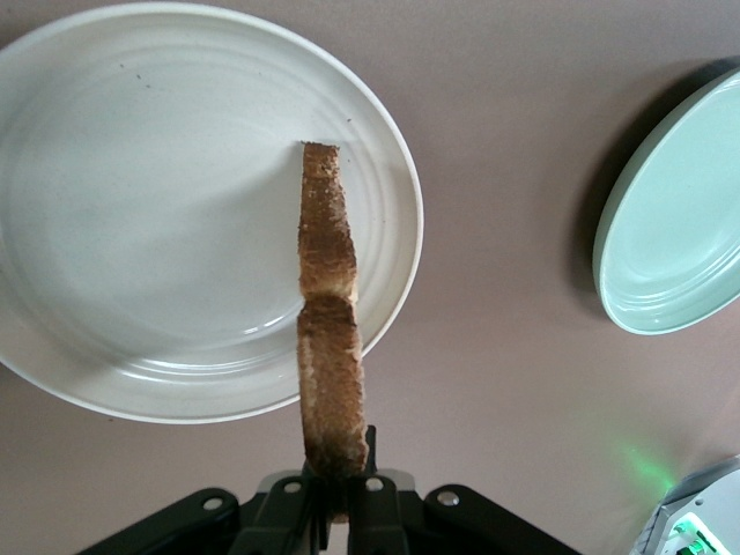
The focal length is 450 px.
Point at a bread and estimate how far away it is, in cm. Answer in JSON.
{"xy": [330, 346], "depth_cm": 11.1}
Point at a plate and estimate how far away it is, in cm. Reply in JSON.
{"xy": [666, 253], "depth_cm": 33.6}
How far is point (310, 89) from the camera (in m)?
0.194
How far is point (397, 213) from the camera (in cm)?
23.4
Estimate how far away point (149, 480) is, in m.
0.289
